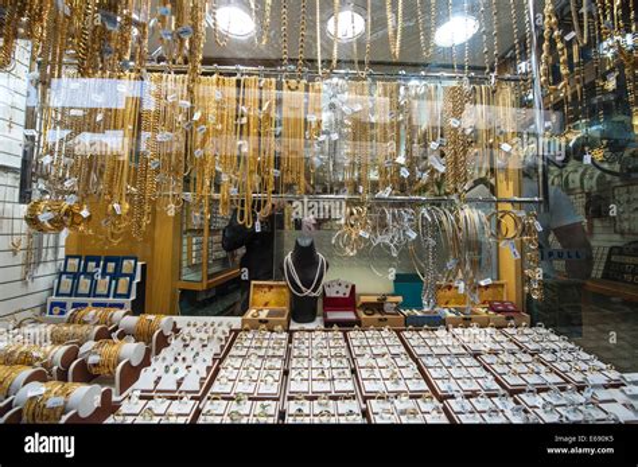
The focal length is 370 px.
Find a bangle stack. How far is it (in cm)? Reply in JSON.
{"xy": [49, 403], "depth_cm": 71.1}
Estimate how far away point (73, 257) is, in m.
1.068
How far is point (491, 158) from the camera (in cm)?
120.4
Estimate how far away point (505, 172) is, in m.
1.192
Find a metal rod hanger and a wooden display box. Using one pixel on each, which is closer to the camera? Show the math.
Metal rod hanger: at (333, 73), depth ≈ 112.7 cm
Wooden display box: at (461, 300), depth ≈ 125.1 cm
Depths: 112.7 < 125.1
Answer: metal rod hanger
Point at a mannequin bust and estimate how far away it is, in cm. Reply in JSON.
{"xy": [304, 279], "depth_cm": 126.2}
